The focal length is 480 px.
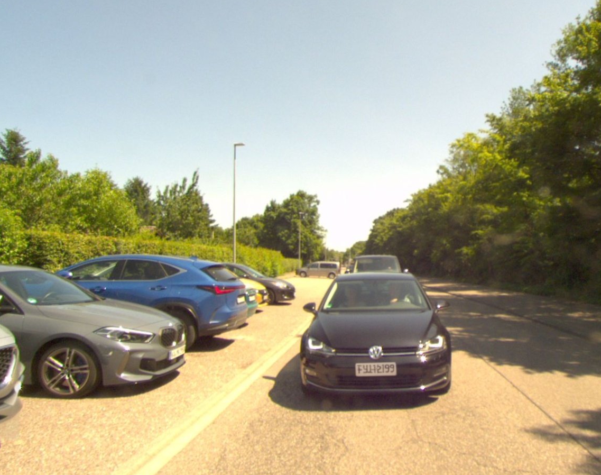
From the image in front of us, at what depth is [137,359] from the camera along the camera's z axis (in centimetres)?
571

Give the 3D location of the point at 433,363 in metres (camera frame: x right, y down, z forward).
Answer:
(1.49, 1.38, 5.03)

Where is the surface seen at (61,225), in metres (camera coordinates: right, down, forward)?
(-7.64, -0.33, 17.63)

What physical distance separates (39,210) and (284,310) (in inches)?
310

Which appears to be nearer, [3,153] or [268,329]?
[268,329]

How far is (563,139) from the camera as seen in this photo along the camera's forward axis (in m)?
17.9

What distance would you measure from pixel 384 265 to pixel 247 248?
19.8 meters

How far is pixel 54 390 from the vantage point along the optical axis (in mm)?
5594

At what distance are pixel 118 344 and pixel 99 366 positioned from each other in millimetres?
330

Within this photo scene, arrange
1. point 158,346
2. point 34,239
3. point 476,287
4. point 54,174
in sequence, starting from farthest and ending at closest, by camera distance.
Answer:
point 476,287
point 54,174
point 34,239
point 158,346

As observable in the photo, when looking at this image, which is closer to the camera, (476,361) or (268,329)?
(476,361)

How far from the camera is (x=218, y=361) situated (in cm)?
859

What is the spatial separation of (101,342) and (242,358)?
3.48 metres

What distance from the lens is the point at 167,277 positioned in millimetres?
8667

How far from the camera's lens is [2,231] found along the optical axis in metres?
12.2

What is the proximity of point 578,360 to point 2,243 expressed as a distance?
12630mm

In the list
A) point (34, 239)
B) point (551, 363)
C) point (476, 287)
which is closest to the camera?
point (551, 363)

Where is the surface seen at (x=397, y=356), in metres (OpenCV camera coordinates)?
(1.06, 1.26, 4.93)

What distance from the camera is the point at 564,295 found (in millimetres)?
20928

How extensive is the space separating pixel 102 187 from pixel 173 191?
1202 cm

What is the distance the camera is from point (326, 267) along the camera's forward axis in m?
50.7

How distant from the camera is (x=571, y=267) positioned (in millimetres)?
22804

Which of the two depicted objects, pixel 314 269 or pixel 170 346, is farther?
pixel 314 269
